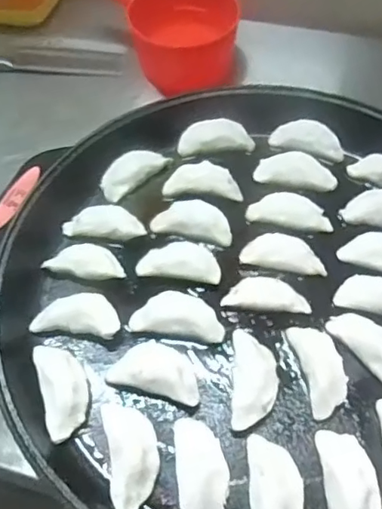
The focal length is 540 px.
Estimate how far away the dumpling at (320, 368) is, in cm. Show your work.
Edge pixels: (297, 327), (328, 418)
Physical size ~ 9.4 cm
Size in the image = sqrt((328 - 297)**2 + (418 - 327)**2) = 96 px
Distance = focal length * physical size / size in the image = 540 * 9.4 / 96 = 52.9 cm
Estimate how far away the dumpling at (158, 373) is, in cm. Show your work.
Edge pixels: (107, 370), (199, 397)
Physical size ~ 9.4 cm
Size in the image = sqrt((199 - 107)**2 + (397 - 370)**2) = 96 px
Distance = focal length * physical size / size in the image = 540 * 9.4 / 96 = 52.9 cm
